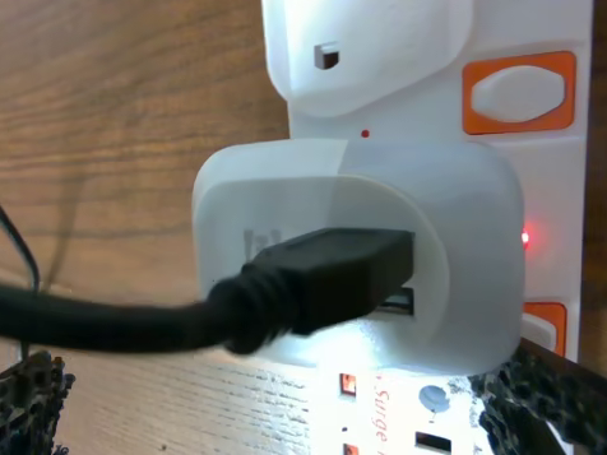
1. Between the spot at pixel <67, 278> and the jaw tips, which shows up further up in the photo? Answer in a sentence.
In the photo, the spot at pixel <67, 278> appears further up.
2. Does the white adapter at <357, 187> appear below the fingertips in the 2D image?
No.
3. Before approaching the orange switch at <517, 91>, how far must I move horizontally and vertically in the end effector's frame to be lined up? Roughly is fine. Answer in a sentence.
Go 55 millimetres right and 61 millimetres up.
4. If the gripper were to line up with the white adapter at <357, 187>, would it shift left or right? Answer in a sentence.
It's right for the white adapter at <357, 187>.
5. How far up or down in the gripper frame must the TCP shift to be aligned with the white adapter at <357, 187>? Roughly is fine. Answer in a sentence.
Jog 47 millimetres up.
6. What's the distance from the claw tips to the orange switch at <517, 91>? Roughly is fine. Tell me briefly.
approx 84 millimetres
